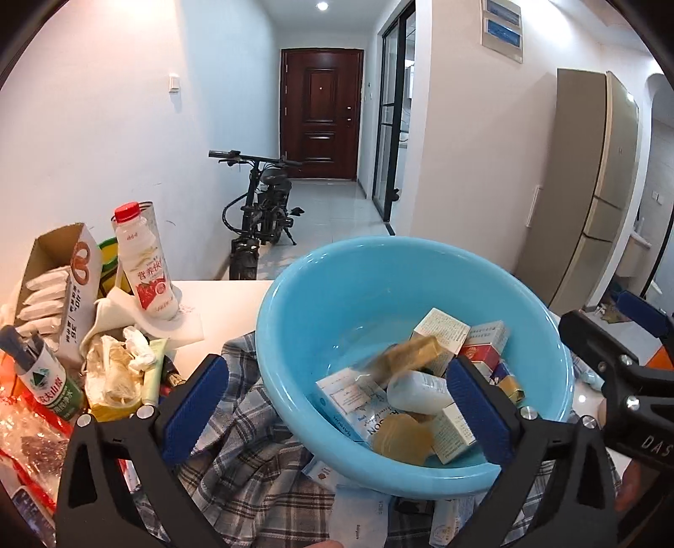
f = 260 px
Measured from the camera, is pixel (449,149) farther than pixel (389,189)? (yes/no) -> No
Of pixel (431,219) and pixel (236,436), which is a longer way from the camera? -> Pixel (431,219)
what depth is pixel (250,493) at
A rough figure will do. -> 17 cm
